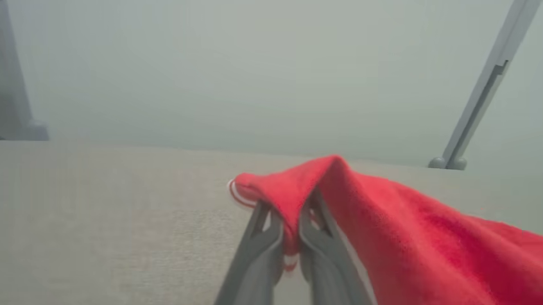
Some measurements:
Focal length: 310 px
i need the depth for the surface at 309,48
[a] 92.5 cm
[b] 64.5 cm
[b]
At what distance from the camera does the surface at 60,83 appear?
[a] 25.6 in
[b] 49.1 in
[a]
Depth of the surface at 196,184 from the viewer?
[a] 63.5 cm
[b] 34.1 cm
[b]
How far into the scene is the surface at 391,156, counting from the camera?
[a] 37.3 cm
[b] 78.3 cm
[b]
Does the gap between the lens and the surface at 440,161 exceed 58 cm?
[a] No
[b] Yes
[b]
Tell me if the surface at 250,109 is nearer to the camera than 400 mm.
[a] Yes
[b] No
[b]
